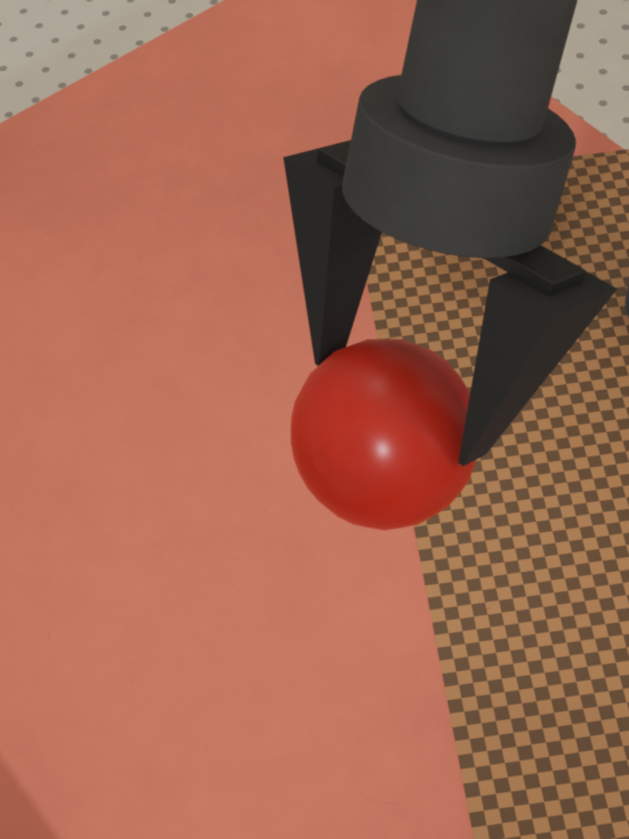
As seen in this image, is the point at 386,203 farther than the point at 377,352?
No

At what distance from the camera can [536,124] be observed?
1.686 ft

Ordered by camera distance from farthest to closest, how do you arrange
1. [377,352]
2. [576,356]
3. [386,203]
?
[576,356]
[377,352]
[386,203]

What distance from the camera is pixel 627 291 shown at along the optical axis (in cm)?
96.5

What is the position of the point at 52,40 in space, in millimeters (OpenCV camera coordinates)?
(-397, -574, 2164)

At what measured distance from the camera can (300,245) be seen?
0.594 metres

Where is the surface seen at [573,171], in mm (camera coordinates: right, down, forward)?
(192, -184, 1058)

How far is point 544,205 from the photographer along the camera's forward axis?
1.705 ft

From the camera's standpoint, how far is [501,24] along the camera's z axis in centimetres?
48.3

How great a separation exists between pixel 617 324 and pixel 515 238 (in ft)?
1.551

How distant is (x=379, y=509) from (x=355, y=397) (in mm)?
47

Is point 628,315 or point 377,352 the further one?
point 628,315

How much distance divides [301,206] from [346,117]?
0.546m

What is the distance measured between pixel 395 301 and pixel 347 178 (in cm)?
46.2

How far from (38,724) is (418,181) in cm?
46.2

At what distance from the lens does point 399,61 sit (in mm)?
1141

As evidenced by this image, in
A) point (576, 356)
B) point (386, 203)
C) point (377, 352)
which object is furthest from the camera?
point (576, 356)

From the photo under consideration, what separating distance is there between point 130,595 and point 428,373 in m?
0.359

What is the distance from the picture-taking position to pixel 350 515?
1.942ft

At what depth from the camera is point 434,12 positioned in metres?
0.493

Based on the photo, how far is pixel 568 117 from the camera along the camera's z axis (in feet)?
3.583

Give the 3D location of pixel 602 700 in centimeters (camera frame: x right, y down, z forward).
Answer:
(16.5, 16.1, 81.7)

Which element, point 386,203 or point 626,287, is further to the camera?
point 626,287
